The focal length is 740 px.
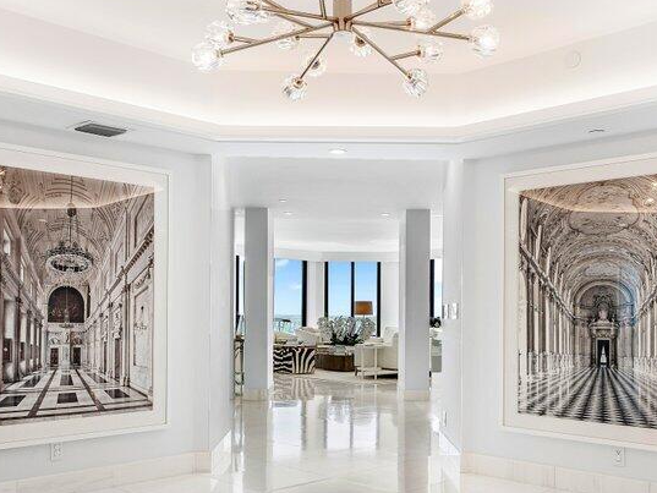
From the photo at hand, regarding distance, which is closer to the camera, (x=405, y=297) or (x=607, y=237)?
(x=607, y=237)

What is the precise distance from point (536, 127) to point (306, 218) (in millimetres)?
6828

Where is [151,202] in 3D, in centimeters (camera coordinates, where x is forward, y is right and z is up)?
(556, -131, 31)

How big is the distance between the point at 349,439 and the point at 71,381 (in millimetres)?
3177

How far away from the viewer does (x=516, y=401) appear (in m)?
5.50

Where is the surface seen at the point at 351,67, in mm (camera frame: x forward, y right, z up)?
(5432, 168, 1259)

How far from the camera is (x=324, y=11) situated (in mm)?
3296

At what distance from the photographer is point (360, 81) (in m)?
5.47

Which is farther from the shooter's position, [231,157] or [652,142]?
[231,157]

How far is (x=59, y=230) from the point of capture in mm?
5079

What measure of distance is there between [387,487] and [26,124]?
3549mm

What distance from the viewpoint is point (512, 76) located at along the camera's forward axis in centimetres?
517

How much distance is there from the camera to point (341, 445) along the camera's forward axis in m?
7.00

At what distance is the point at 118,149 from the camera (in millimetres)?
5406

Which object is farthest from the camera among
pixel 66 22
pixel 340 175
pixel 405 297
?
pixel 405 297

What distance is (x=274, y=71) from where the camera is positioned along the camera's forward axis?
539 cm

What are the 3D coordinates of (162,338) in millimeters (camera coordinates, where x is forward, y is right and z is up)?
(5517, -1246, -701)

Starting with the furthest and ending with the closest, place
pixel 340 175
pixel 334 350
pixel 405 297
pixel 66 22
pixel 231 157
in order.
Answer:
1. pixel 334 350
2. pixel 405 297
3. pixel 340 175
4. pixel 231 157
5. pixel 66 22

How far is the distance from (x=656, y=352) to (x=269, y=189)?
194 inches

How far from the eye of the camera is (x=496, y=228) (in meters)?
5.74

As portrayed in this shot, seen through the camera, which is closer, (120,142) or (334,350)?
(120,142)

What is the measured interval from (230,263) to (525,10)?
14.9ft

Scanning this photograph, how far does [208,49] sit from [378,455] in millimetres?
4310
